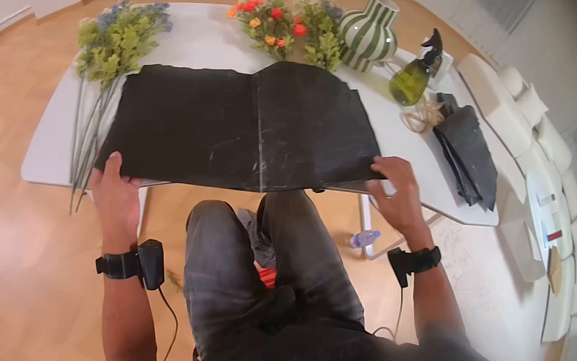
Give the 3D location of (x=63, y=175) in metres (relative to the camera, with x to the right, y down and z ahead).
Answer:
(-0.374, -0.016, 0.321)

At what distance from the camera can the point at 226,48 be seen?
0.526 metres

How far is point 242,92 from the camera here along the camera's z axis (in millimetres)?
482

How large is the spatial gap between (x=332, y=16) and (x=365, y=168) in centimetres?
40.0

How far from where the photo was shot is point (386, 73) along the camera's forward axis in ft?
2.137

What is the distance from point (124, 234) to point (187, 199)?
85.1 centimetres

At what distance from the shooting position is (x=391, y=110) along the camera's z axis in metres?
0.600

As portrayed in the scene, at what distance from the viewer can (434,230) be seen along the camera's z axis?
1.422m

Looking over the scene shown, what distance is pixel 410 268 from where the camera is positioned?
1.333ft

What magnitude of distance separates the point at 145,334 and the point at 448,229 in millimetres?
1777

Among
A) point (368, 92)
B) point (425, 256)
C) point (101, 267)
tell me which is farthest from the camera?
point (368, 92)

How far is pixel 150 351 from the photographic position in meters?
0.287

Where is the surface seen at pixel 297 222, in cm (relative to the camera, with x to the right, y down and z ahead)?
(2.0, 8.4, 52.4)

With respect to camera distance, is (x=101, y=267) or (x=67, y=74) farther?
(x=67, y=74)

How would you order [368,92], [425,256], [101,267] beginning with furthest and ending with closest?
[368,92]
[425,256]
[101,267]

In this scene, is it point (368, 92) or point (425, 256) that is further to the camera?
point (368, 92)

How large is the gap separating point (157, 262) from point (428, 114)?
0.690 meters

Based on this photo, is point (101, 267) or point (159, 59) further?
point (159, 59)

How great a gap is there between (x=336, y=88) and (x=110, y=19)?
55.8cm

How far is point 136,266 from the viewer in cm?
30.0

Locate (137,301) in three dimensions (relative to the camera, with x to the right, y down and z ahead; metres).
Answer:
(-0.206, 0.171, 0.295)

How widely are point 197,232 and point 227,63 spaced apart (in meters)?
0.361

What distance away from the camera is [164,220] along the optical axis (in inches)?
40.42
